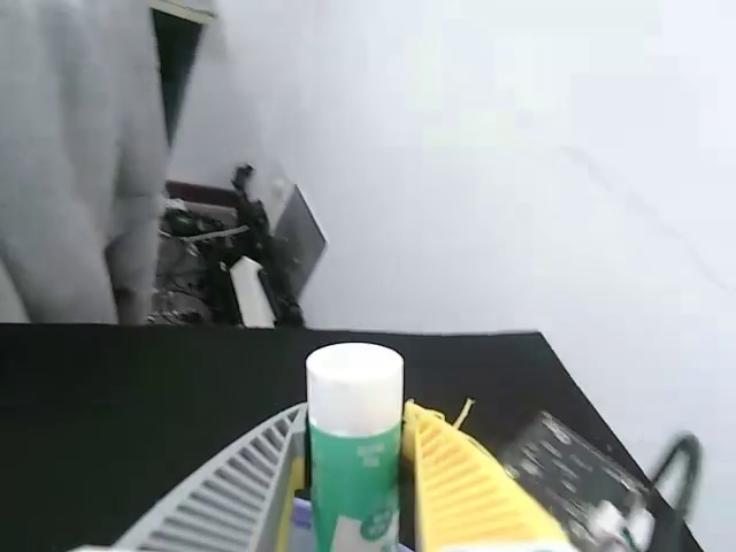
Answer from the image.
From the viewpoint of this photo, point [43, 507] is 14in away.
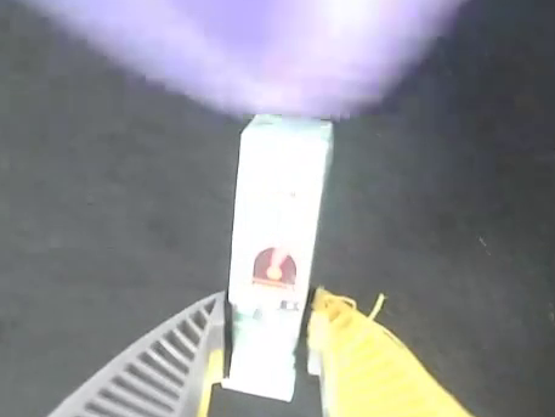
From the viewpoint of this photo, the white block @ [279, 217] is 5in away.
